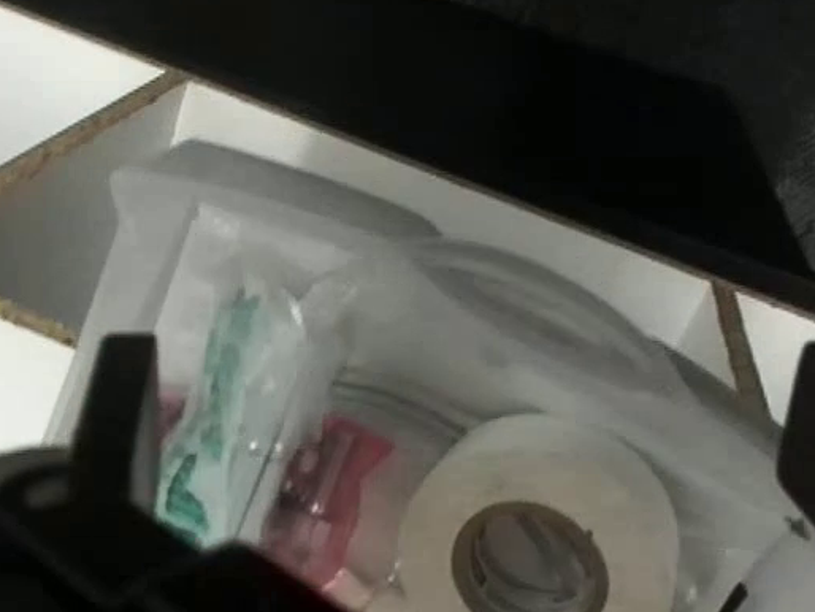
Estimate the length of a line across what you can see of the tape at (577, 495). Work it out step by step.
Actual size: about 4.9 cm
Edges: (399, 528), (678, 523)
Size in pixels = sqrt((678 - 399)^2 + (528 - 523)^2) = 279 px
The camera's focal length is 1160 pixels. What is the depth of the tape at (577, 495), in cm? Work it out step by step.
Distance = focal length * actual size / size in pixels = 1160 * 4.9 / 279 = 20.4 cm
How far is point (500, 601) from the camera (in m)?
0.219
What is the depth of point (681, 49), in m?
1.020
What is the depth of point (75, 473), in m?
0.118
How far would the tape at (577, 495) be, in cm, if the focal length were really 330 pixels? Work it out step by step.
Distance = focal length * actual size / size in pixels = 330 * 4.9 / 279 = 5.8 cm
